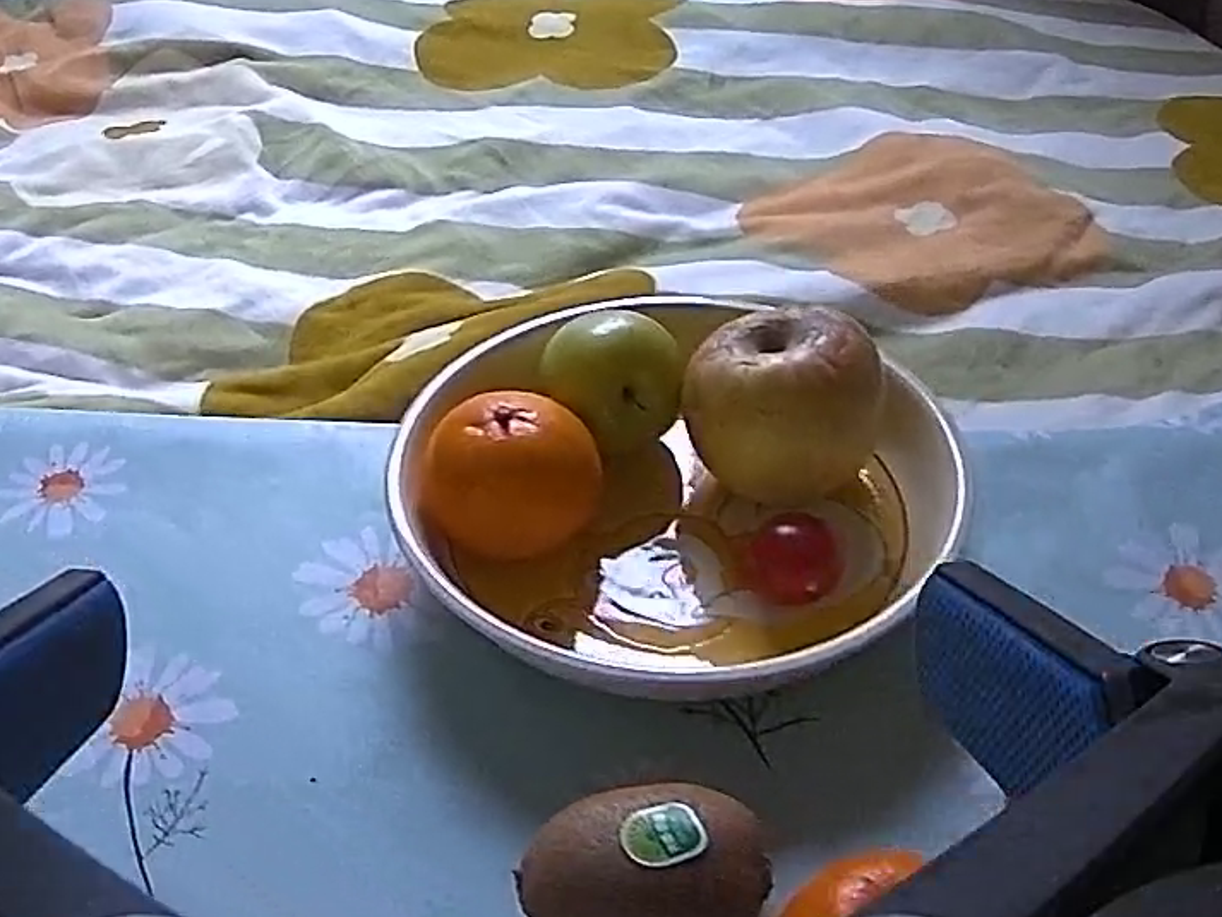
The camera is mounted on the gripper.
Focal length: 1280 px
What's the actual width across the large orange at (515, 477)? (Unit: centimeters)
About 6.0 cm across.

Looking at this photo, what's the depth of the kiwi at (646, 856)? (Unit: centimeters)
That's 30.3 cm.

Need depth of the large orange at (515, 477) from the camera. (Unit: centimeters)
It's roughly 41.6 cm from the lens.

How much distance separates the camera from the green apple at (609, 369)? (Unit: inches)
About 18.2 in from the camera.

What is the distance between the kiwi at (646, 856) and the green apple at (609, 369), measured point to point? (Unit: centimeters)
~19.6 cm

